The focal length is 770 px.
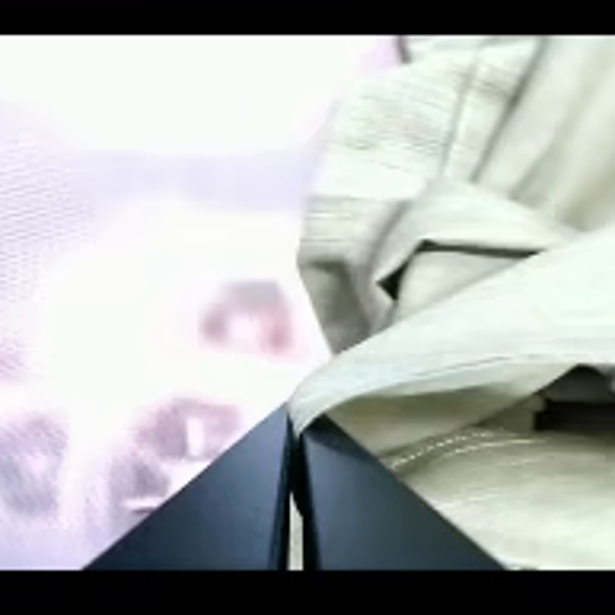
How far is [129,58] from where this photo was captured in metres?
0.251

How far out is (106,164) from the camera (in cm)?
25.6

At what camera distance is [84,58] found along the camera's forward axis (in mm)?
249

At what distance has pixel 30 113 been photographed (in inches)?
9.78

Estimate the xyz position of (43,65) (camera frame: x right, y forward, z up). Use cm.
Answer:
(-8.6, 24.7, 7.9)

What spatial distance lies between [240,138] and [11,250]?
8.7 centimetres

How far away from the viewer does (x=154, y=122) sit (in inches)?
10.09

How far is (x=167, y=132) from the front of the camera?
0.846ft

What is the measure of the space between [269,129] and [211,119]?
2.0cm

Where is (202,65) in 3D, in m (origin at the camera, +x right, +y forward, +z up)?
(-0.035, 0.255, 0.081)

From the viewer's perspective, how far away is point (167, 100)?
10.06 inches

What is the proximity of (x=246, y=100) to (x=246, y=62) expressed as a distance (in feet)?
0.041

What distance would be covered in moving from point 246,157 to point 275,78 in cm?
2.8

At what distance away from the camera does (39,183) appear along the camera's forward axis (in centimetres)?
25.3

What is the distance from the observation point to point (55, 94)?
24.9cm

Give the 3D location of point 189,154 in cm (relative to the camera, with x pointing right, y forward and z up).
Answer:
(-4.0, 26.1, 5.2)
